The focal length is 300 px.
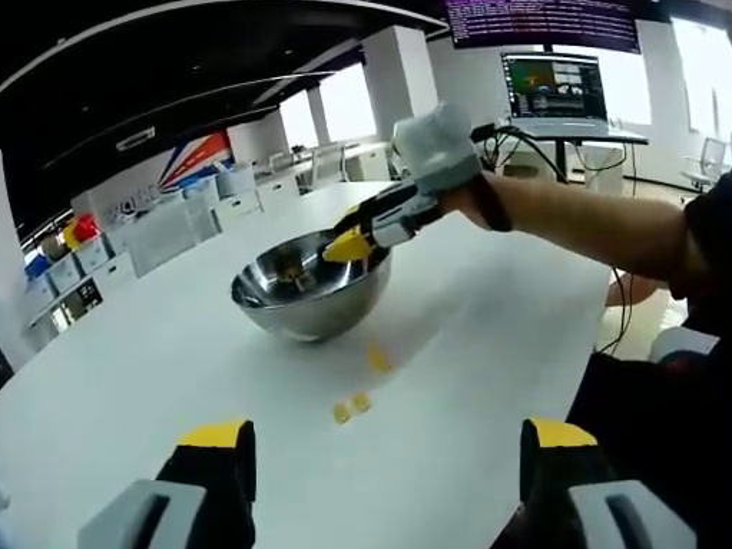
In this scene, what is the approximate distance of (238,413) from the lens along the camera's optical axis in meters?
0.274

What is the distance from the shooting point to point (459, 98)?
4246mm

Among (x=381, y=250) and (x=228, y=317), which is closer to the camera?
(x=381, y=250)

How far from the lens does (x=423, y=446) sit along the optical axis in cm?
20.5

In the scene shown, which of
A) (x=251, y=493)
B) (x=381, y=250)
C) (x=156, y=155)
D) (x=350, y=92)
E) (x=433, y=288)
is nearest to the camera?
(x=251, y=493)

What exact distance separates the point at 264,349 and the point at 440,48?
547.9cm

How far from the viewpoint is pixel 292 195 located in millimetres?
2568

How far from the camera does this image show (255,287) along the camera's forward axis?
37.8 centimetres

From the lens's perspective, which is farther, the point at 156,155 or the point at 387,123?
the point at 156,155

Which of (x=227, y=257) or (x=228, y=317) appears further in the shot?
(x=227, y=257)

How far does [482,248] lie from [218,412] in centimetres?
45.2

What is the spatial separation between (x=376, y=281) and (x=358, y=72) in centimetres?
593.9

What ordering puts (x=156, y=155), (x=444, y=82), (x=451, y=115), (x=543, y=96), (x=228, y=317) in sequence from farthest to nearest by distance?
(x=156, y=155), (x=444, y=82), (x=543, y=96), (x=228, y=317), (x=451, y=115)

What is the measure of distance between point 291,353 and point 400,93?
14.795ft

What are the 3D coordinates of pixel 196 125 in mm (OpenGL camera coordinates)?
(-3964, 3414, -5584)

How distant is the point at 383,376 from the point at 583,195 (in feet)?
0.921

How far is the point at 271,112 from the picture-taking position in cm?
624.8

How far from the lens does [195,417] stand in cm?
27.5

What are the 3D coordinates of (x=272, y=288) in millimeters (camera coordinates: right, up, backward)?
(-124, -19, -388)

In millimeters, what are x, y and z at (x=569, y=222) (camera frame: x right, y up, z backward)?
(205, 54, -254)

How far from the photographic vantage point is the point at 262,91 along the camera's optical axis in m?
5.564

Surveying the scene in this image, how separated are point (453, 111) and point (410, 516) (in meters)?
0.310

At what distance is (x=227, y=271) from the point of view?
678mm
